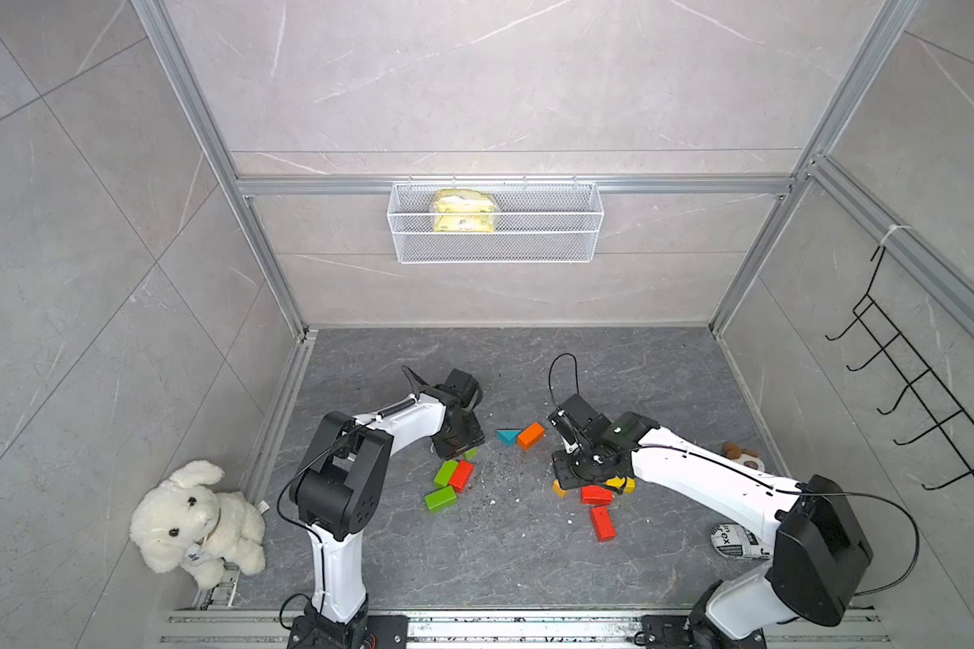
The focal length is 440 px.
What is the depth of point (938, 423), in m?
0.652
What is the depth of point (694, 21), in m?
0.734
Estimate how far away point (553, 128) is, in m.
0.857
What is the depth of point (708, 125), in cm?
86.0
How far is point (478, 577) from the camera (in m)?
0.821
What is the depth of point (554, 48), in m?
0.755
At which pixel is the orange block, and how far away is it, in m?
(532, 435), 0.981 m
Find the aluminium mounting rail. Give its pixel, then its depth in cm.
(188, 639), 76.4 cm
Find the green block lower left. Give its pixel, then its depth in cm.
(436, 501), 88.8 cm
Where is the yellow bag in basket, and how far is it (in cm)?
(457, 211), 89.2 cm
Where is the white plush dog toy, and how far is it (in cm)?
(183, 523), 71.0 cm
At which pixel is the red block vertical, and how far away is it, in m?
(603, 526), 0.868 m
